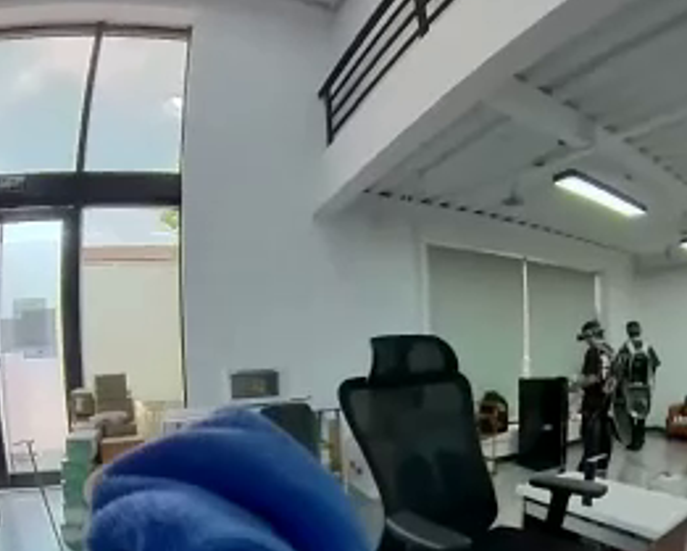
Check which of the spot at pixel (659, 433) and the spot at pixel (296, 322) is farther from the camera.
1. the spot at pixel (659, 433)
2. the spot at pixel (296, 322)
1
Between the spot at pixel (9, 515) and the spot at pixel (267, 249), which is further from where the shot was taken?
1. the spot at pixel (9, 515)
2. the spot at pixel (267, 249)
2
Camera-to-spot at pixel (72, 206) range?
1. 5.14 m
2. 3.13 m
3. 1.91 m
2
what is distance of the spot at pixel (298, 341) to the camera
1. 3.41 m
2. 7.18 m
1
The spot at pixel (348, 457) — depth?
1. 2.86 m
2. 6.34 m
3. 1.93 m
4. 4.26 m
1
